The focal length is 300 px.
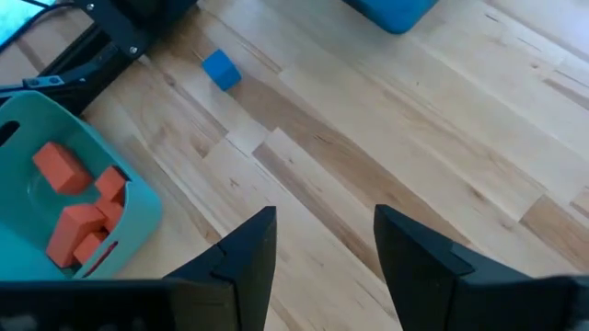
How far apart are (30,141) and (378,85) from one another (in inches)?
16.48

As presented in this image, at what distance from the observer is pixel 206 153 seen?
35.7 centimetres

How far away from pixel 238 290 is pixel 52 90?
1.394ft

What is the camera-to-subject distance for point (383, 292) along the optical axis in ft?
0.96

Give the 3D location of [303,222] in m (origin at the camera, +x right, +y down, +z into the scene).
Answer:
(0.003, 0.061, 0.320)

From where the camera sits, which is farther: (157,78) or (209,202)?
(157,78)

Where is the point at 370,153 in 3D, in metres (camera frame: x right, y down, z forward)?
(0.076, -0.014, 0.325)

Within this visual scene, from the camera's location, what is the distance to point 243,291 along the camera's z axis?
6.6cm

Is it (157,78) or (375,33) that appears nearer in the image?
(375,33)

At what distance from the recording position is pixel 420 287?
7.2 cm

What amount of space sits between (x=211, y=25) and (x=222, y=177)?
8.34 inches

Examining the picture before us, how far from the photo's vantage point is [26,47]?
445 mm

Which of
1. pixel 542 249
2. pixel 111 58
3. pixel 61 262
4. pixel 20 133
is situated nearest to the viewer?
pixel 542 249

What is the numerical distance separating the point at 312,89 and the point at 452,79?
0.16 m

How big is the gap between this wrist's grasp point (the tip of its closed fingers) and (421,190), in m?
0.23

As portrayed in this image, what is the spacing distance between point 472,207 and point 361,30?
0.24m

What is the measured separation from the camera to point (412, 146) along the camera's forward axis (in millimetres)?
319

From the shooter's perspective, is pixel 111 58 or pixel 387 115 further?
pixel 111 58

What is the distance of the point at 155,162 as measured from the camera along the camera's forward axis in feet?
1.20

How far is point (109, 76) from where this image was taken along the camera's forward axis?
0.40 m

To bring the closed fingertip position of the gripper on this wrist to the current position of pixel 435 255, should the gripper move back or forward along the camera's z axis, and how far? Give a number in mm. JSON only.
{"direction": "back", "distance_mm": 42}

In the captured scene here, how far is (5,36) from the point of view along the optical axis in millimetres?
453

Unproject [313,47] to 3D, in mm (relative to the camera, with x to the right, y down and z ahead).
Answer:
(16, -146, 366)

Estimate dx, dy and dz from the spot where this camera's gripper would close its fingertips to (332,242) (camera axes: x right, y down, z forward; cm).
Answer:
(2.3, 6.1, 20.2)

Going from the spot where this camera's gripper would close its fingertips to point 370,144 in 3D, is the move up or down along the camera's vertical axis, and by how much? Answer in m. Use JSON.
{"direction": "up", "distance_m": 0.042}

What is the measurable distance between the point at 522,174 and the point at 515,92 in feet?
0.29

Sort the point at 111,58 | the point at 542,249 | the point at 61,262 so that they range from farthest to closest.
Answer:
1. the point at 111,58
2. the point at 61,262
3. the point at 542,249
